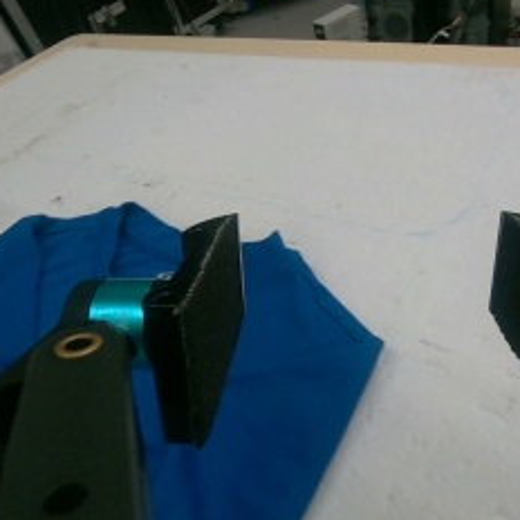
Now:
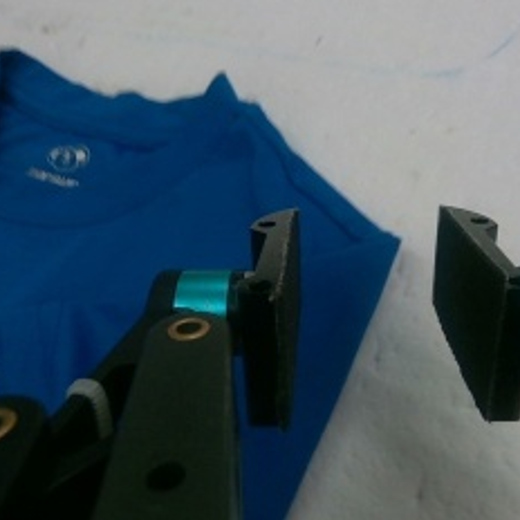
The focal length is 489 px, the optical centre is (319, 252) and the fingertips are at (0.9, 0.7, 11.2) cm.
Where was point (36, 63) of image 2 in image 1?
[145, 212]
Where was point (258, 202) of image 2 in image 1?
[297, 316]
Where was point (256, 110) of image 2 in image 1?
[296, 254]
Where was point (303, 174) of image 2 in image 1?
[325, 297]
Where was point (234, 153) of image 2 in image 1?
[281, 282]
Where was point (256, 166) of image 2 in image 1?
[296, 291]
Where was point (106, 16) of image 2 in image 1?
[190, 178]
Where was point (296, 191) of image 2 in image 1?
[320, 307]
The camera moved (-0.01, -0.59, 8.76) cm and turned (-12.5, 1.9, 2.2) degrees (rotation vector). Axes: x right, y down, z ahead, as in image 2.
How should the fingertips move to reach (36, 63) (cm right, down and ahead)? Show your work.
In image 1: (145, 212)
Lens distortion: small
Without the rotation = (145, 212) rotated by (12.5, -1.9, -2.2) degrees = (115, 107)
Shift in x = 115 − 36 = 79 px
Pixels from centre = 115 − 319 = -204 px
Depth = (focal length × move right − pixels from centre × move ahead) / shift = (489 × (-0.01) − (-204) × 8.76) / 79 = (-4.89 − (-1787.04)) / 79 = 1782.15 / 79 = 22.6 cm
Right of the camera ≈ -13.2 cm
Down from the camera ≈ -8.9 cm
Offset = (right, down, depth) − fingertips = (-13.2, -8.9, 22.6) − (0.9, 0.7, 11.2) = (-14.1, -9.6, 11.4) cm
Would the fingertips close on that exact spot? no
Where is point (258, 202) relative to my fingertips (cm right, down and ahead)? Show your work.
In image 1: (297, 316)
Lens distortion: small
Without the rotation = (297, 316) rotated by (12.5, -1.9, -2.2) degrees = (281, 210)
Shift in x = 281 − 258 = 23 px
Pixels from centre = 281 − 319 = -38 px
Depth = (focal length × move right − pixels from centre × move ahead) / shift = (489 × (-0.01) − (-38) × 8.76) / 23 = (-4.89 − (-332.88)) / 23 = 327.99 / 23 = 14.3 cm
Right of the camera = (x − centre x) × depth / focal length = (258 − 319) × 14.3 / 489 = -1.8 cm
Down from the camera = (y − centre y) × depth / focal length = (202 − 252) × 14.3 / 489 = -1.5 cm
Offset = (right, down, depth) − fingertips = (-1.8, -1.5, 14.3) − (0.9, 0.7, 11.2) = (-2.7, -2.2, 3.1) cm
Would the fingertips close on that exact spot? no
